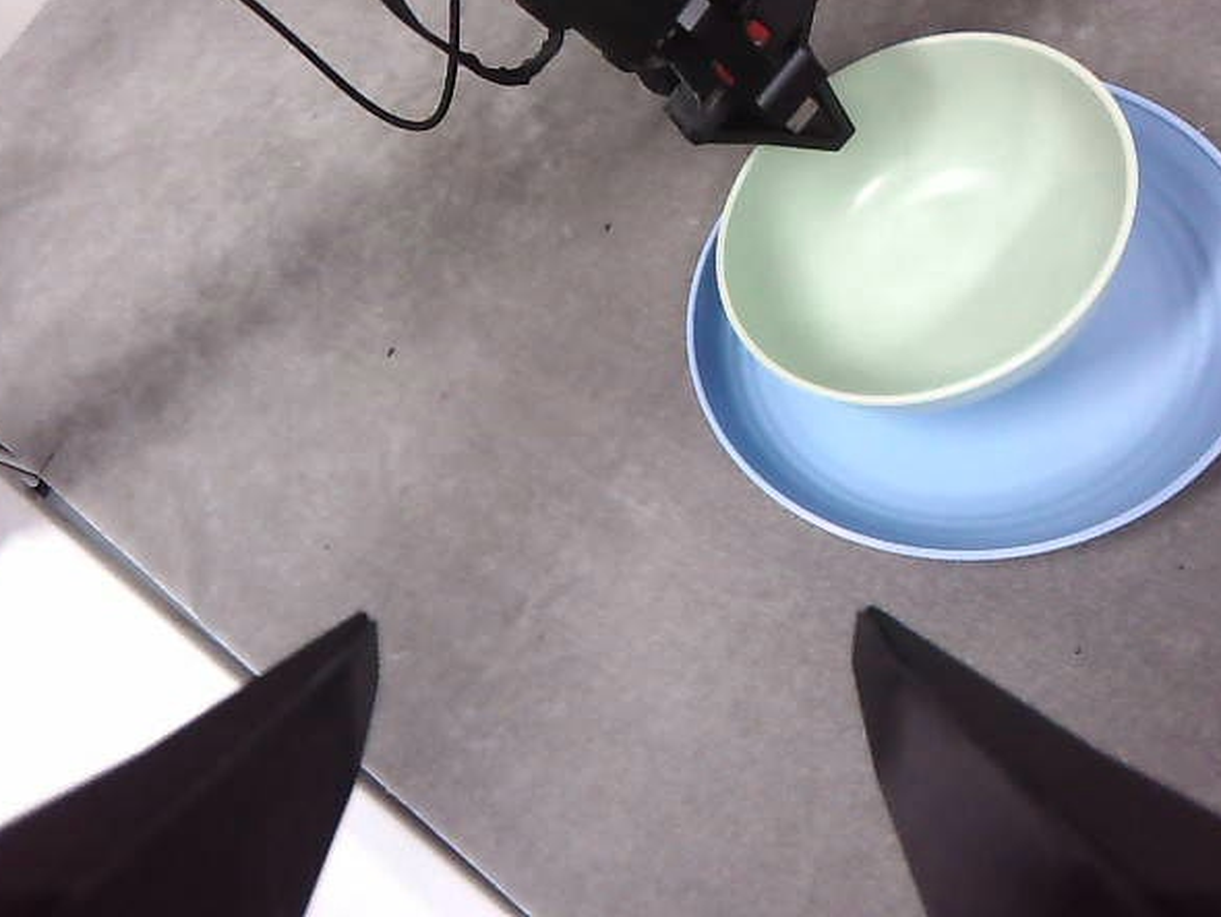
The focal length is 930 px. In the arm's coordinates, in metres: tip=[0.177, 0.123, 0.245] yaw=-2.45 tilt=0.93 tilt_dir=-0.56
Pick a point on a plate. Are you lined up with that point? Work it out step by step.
Plate: pixel (1095, 444)
Going straight down, the gripper lands at: (875, 811)
Gap right in the image: about 0.090 m
Gap up in the image: about 0.116 m
Image right, in the arm's axes = (cos(yaw), sin(yaw)) = (cos(-2.45), sin(-2.45)) = (-0.770, -0.638)
Image up, in the arm's axes = (-sin(yaw), cos(yaw)) = (0.638, -0.770)
Move = gap right * image right + gap up * image up = 0.090 * (-0.770, -0.638) + 0.116 * (0.638, -0.770) = (0.005, -0.147) m
New position = tip + move = (0.177, 0.123) + (0.005, -0.147) = (0.182, -0.024) m
Distance to move = sqrt(0.005^2 + (-0.147)^2) = 0.147 m
Lined up (within 0.02 m)? 0.147 >= 0.02, so no
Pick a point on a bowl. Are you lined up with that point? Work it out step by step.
Bowl: pixel (930, 214)
Going straight down, the gripper lands at: (875, 811)
Gap right in the image: about 0.051 m
Gap up in the image: about 0.212 m
Image right, in the arm's axes = (cos(yaw), sin(yaw)) = (cos(-2.45), sin(-2.45)) = (-0.770, -0.638)
Image up, in the arm's axes = (-sin(yaw), cos(yaw)) = (0.638, -0.770)
Move = gap right * image right + gap up * image up = 0.051 * (-0.770, -0.638) + 0.212 * (0.638, -0.770) = (0.096, -0.196) m
New position = tip + move = (0.177, 0.123) + (0.096, -0.196) = (0.273, -0.073) m
Distance to move = sqrt(0.096^2 + (-0.196)^2) = 0.218 m
Lined up (within 0.02 m)? 0.218 >= 0.02, so no
